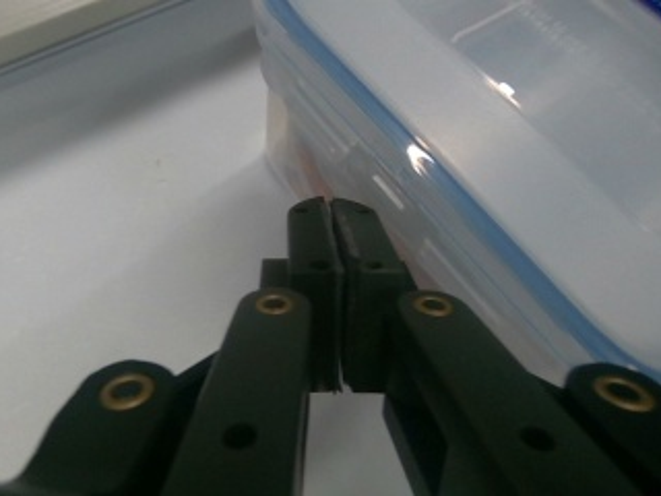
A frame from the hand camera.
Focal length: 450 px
Q: i need the depth for the surface at (116, 77)
1. 6.3 in 2. 12.5 in
A: 1.
Q: Between the surface at (211, 209) and the surface at (56, 404), which is at greater depth?
1. the surface at (56, 404) 2. the surface at (211, 209)
A: 2.
Q: Tell me which of the surface at (257, 275) and the surface at (174, 60) is more distant from the lens.
1. the surface at (257, 275) 2. the surface at (174, 60)
A: 2.
Q: What's the distance from my viewpoint to the surface at (19, 145)?
1. 14.1 in 2. 22.3 in 3. 8.9 in 4. 5.6 in
A: 4.
Q: Could you estimate how far the surface at (203, 375) is from the camera?
1. 5.2 in 2. 10.0 in 3. 19.1 in 4. 2.7 in
A: 4.
